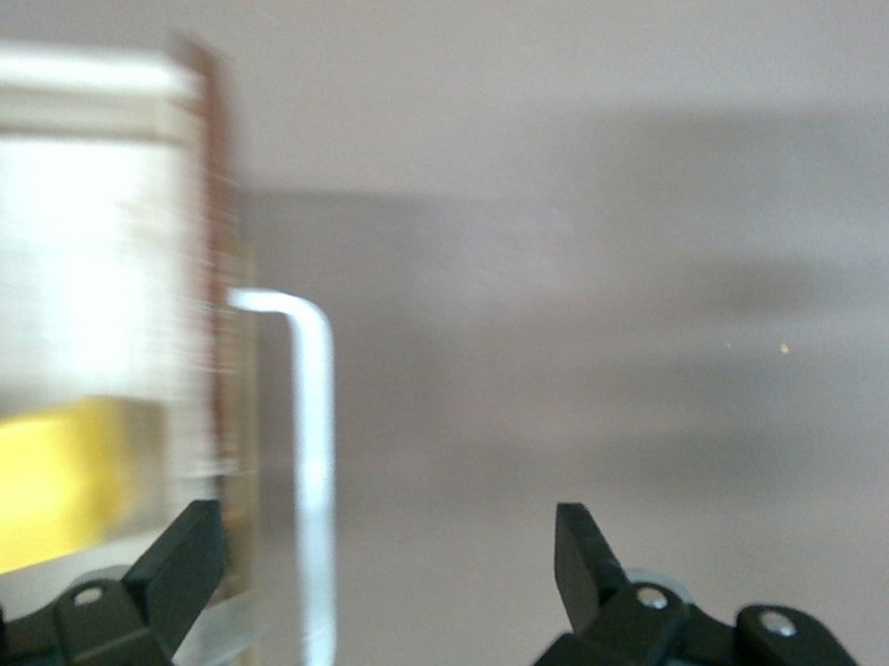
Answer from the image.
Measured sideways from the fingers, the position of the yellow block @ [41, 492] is 13 cm left.
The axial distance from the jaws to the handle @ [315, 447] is 21 cm.
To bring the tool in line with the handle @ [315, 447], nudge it left.
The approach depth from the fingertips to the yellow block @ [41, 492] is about 5 cm.
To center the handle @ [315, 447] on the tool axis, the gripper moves 6 cm left and 4 cm down.
